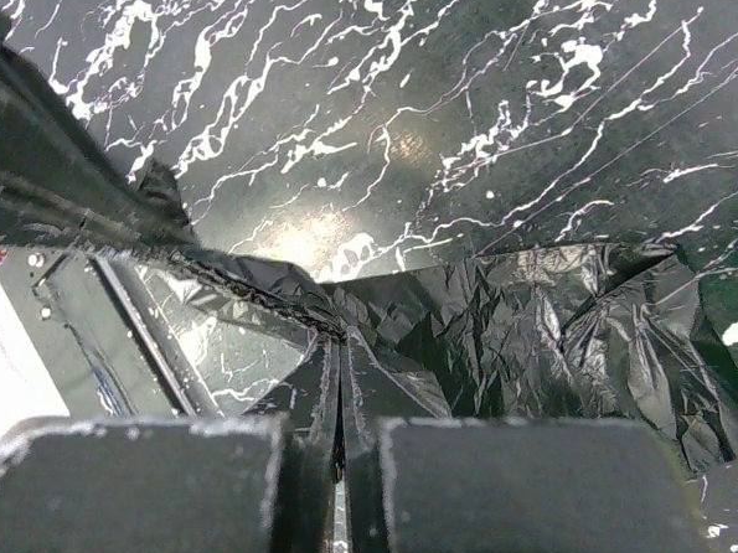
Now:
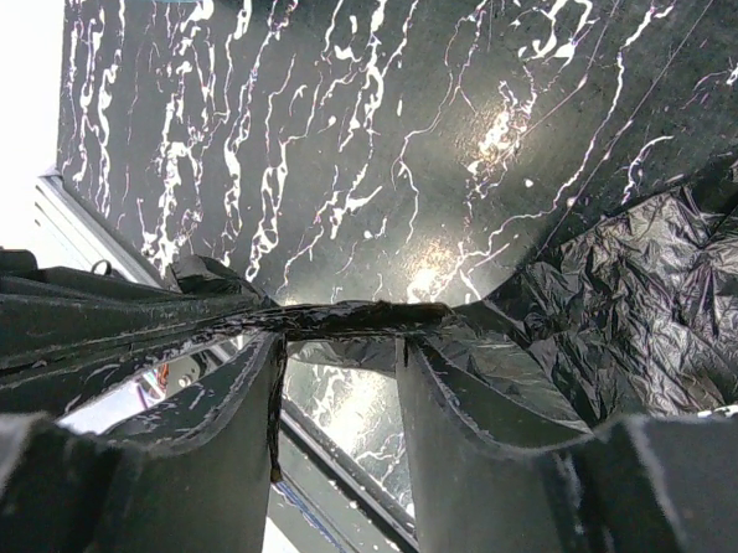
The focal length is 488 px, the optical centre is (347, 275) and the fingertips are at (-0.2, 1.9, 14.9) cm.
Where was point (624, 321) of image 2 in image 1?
[519, 337]
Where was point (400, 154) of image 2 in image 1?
[386, 122]
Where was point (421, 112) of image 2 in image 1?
[423, 93]
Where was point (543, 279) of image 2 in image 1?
[469, 280]
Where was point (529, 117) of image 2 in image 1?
[513, 140]
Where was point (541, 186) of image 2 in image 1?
[499, 201]
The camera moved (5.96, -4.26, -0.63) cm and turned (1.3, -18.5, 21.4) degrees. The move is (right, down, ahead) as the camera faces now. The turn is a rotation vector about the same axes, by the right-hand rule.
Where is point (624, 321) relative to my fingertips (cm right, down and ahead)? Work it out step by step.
Same point in image 1: (519, 337)
Lens distortion: small
With the camera's turn undone = (519, 337) rotated by (-1.3, 18.5, -21.4) degrees = (740, 248)
Shift in x = 740 - 624 = 116 px
Pixels from centre = 740 - 347 = 393 px
Depth = (focal length * move right - pixels from centre * move ahead) / shift = (488 * 5.96 - 393 * (-0.63)) / 116 = (2908.48 - (-247.59)) / 116 = 3156.07 / 116 = 27.2 cm
Right of the camera ≈ 15.6 cm
Down from the camera ≈ 2.6 cm
From the fingertips = (right, down, depth) - fingertips = (15.6, 2.6, 27.2) - (-0.2, 1.9, 14.9) = (15.8, 0.7, 12.3) cm
Would closing now pinch that exact spot? no
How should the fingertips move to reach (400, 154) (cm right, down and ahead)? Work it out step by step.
Same point in image 1: (386, 122)
Lens distortion: small
With the camera's turn undone = (386, 122) rotated by (-1.3, 18.5, -21.4) degrees = (487, 91)
Shift in x = 487 - 400 = 87 px
Pixels from centre = 487 - 347 = 140 px
Depth = (focal length * move right - pixels from centre * move ahead) / shift = (488 * 5.96 - 140 * (-0.63)) / 87 = (2908.48 - (-88.2)) / 87 = 2996.68 / 87 = 34.4 cm
Right of the camera = (x - centre x) * depth / focal length = (400 - 347) * 34.4 / 488 = 3.7 cm
Down from the camera = (y - centre y) * depth / focal length = (154 - 275) * 34.4 / 488 = -8.5 cm
From the fingertips = (right, down, depth) - fingertips = (3.7, -8.5, 34.4) - (-0.2, 1.9, 14.9) = (3.9, -10.4, 19.5) cm
Would closing now pinch that exact spot? no
